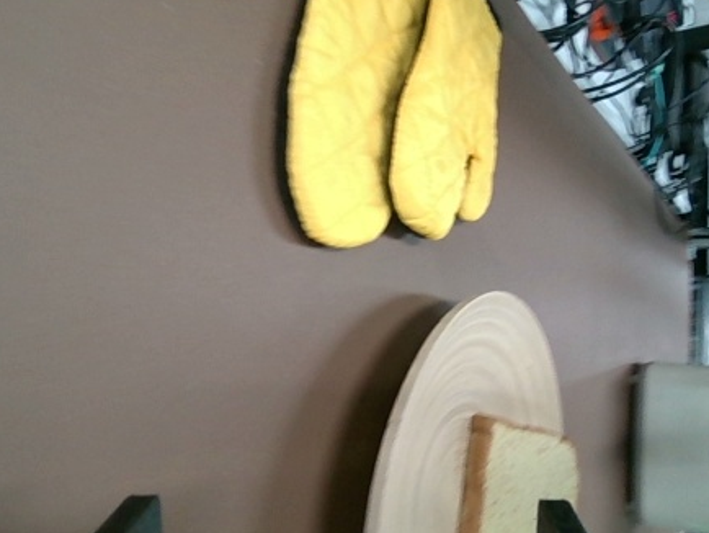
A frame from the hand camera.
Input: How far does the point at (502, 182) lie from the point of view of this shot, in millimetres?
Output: 563 millimetres
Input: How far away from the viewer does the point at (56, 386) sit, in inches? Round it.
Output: 9 inches
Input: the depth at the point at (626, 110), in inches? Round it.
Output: 37 inches
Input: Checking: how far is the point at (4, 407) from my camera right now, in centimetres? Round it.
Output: 22 centimetres
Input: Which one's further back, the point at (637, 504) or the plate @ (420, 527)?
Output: The point at (637, 504)
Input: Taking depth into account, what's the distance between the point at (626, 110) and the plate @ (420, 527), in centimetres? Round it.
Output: 76 centimetres
